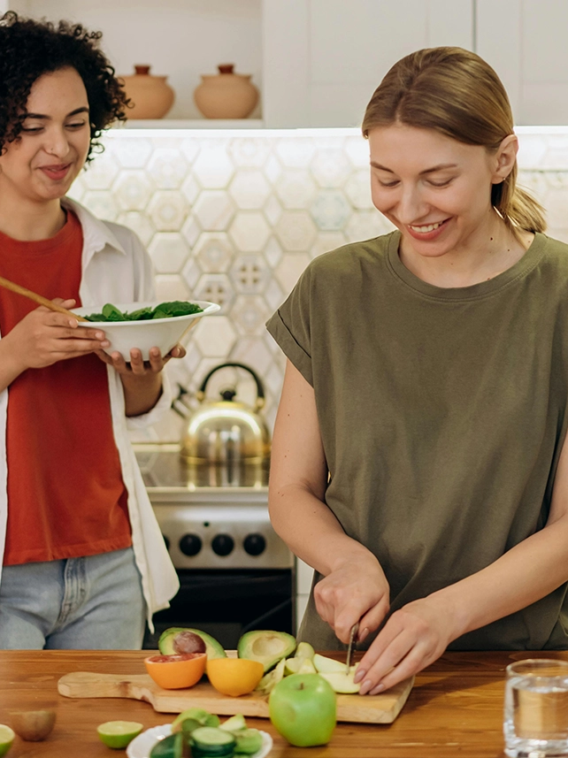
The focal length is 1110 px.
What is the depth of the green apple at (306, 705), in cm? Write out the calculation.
Opposite edges: (302, 674), (302, 746)
Real size ~ 7.3 cm
Size in pixels = 746 - 674 = 72 px
Depth = focal length * real size / size in pixels = 1110 * 7.3 / 72 = 112.5 cm
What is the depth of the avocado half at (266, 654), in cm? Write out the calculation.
Opposite edges: (237, 647), (295, 647)
Real size ~ 6.9 cm
Size in pixels = 295 - 237 = 58 px
Depth = focal length * real size / size in pixels = 1110 * 6.9 / 58 = 132.1 cm
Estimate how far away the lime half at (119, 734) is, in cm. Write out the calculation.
Opposite edges: (97, 730), (141, 730)
Real size ~ 4.6 cm
Size in pixels = 141 - 97 = 44 px
Depth = focal length * real size / size in pixels = 1110 * 4.6 / 44 = 116.0 cm
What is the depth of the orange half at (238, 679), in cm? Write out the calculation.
Opposite edges: (206, 669), (263, 675)
Real size ~ 6.4 cm
Size in pixels = sqrt((263 - 206)**2 + (675 - 669)**2) = 57 px
Depth = focal length * real size / size in pixels = 1110 * 6.4 / 57 = 124.6 cm
